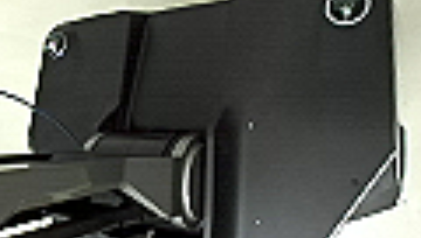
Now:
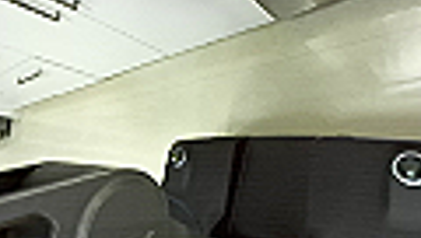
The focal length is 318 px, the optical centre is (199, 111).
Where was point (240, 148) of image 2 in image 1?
[137, 21]
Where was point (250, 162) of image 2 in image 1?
[152, 39]
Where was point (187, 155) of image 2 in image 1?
[68, 42]
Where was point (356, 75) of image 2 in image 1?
out of view
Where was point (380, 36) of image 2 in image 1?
out of view
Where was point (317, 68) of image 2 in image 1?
out of view
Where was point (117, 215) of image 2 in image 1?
out of view
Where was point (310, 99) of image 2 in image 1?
out of view
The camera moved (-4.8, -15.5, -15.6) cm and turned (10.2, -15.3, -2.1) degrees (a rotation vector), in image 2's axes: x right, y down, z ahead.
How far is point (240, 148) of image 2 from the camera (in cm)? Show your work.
Match in image 1: (137, 21)
Lens distortion: small
With the camera's turn undone = (137, 21) rotated by (-10.2, 15.3, 2.1) degrees = (226, 80)
Shift in y = 80 - 148 = -68 px
Pixels from centre = 80 - 111 = -31 px
Depth = (focal length × move down - pixels from centre × move ahead) / shift = (318 × (-15.5) - (-31) × (-15.6)) / (-68) = (-4929 - 483.6) / (-68) = -5412.6 / (-68) = 79.6 cm
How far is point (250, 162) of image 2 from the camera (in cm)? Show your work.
Match in image 1: (152, 39)
Lens distortion: small
With the camera's turn undone = (152, 39) rotated by (-10.2, 15.3, 2.1) degrees = (239, 97)
Shift in y = 97 - 162 = -65 px
Pixels from centre = 97 - 111 = -14 px
Depth = (focal length × move down - pixels from centre × move ahead) / shift = (318 × (-15.5) - (-14) × (-15.6)) / (-65) = (-4929 - 218.4) / (-65) = -5147.4 / (-65) = 79.2 cm
